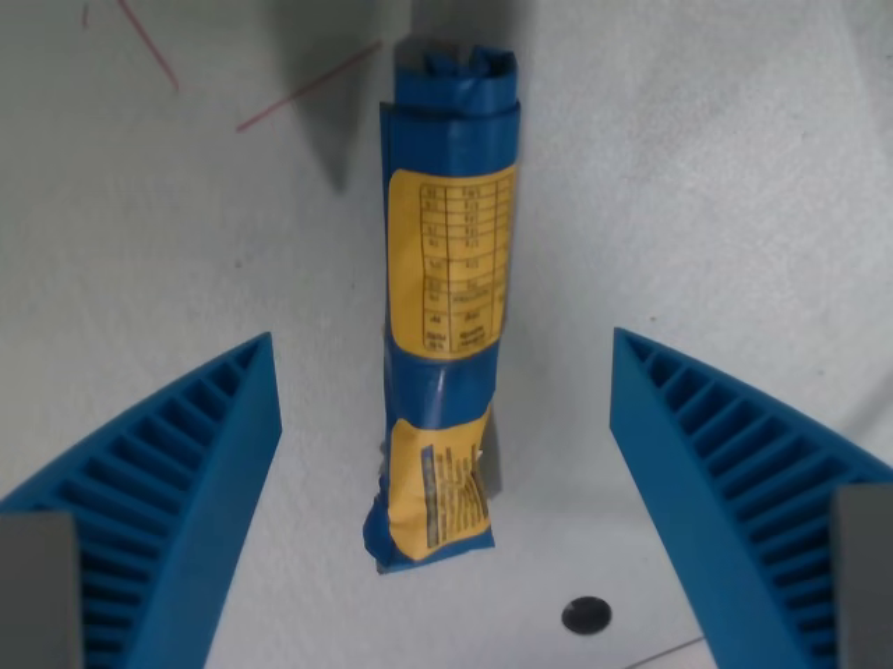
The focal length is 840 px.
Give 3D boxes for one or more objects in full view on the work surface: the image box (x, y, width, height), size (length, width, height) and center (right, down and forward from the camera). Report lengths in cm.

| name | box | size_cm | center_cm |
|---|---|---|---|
| blue yellow snack wrapper | [364, 47, 156, 524] | [14.8, 3.6, 3.6] | [-0.3, -0.1, 23.7] |

